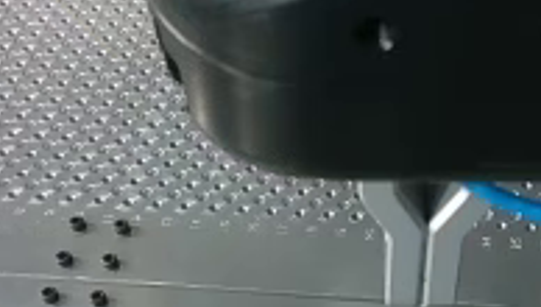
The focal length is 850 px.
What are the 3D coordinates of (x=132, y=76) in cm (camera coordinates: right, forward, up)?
(-10.9, 70.4, 6.0)

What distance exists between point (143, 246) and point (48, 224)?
0.226ft

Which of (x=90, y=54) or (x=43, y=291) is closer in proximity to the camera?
(x=43, y=291)

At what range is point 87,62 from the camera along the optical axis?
72.0 centimetres

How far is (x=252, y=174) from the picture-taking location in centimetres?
62.0

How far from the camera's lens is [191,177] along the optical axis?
2.029ft

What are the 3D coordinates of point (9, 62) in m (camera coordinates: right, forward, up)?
(-0.208, 0.724, 0.071)

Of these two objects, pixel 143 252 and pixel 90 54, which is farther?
pixel 90 54

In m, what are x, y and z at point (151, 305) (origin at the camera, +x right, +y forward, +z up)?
(-0.075, 0.537, -0.096)

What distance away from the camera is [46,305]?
54.4 cm

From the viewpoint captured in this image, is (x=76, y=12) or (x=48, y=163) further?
(x=76, y=12)

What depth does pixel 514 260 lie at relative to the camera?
54.6 cm

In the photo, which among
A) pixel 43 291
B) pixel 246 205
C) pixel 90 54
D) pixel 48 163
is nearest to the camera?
pixel 43 291

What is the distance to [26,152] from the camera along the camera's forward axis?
646 millimetres

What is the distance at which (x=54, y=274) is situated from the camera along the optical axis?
0.56m

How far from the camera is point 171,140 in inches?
25.48

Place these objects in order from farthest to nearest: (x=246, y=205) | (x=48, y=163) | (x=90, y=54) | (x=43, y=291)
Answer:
(x=90, y=54) > (x=48, y=163) > (x=246, y=205) > (x=43, y=291)

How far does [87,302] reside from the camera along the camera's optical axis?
543 mm

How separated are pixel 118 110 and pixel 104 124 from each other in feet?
0.06

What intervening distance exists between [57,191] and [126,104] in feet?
0.32

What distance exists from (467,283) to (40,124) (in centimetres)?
34.3

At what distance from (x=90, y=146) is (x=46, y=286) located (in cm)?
13.0

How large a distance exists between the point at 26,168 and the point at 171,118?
11.1 centimetres
